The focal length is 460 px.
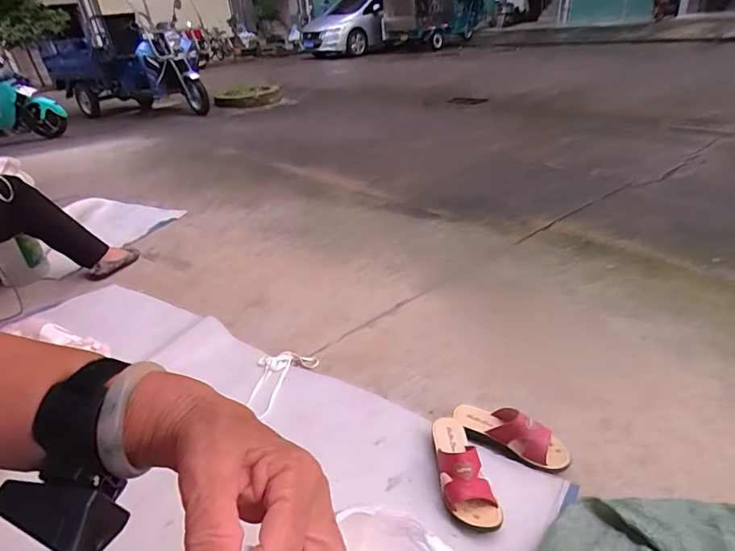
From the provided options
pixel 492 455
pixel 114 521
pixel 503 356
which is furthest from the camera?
pixel 503 356

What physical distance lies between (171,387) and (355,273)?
1.305 m

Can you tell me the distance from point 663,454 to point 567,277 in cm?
77.0

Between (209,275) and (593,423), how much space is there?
1306mm

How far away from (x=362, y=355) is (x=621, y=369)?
641 millimetres

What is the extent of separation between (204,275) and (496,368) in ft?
3.576

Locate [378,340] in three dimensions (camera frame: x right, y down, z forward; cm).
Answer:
(3.1, 18.2, 127.9)

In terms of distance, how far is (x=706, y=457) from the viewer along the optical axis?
0.873 m

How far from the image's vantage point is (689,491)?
815 mm

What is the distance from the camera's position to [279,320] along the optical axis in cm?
140.7

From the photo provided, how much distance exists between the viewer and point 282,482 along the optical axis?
215 mm

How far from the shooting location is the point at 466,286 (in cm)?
165.3

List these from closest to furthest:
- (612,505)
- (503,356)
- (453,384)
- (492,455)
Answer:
(612,505), (492,455), (453,384), (503,356)

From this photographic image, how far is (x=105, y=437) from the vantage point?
9.78 inches

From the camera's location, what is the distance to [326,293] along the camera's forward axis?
143.6cm

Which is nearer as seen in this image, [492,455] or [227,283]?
[492,455]

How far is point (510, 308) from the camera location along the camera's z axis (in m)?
1.482

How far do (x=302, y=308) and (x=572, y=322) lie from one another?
81.5cm

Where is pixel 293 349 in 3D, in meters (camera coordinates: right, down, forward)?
(-0.206, 0.206, 1.274)

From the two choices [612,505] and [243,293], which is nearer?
[612,505]

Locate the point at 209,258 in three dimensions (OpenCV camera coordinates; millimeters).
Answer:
(-616, -68, 1781)

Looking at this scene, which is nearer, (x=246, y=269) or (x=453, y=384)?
(x=453, y=384)

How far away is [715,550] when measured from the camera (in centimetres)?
70.1
